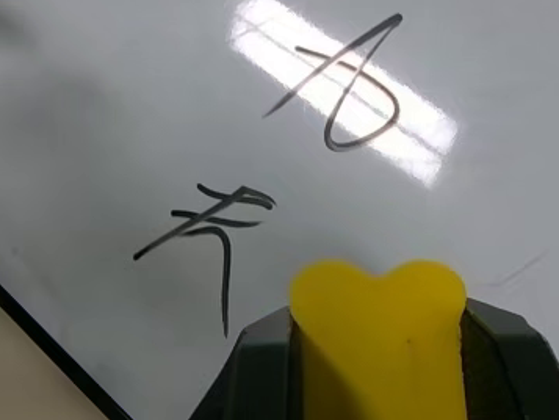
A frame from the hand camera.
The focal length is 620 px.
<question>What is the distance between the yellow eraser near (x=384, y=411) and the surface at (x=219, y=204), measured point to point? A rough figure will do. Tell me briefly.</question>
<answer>Somewhere around 4 inches.</answer>
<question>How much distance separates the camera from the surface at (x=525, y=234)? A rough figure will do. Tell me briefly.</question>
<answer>It's roughly 6 inches from the lens.</answer>
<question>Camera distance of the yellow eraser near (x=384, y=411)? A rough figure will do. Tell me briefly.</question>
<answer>3 inches, roughly.</answer>
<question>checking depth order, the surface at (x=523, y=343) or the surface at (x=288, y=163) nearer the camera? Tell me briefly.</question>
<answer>That's the surface at (x=523, y=343).</answer>
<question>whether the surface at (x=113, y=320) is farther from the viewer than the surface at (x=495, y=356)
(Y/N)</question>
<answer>Y.</answer>
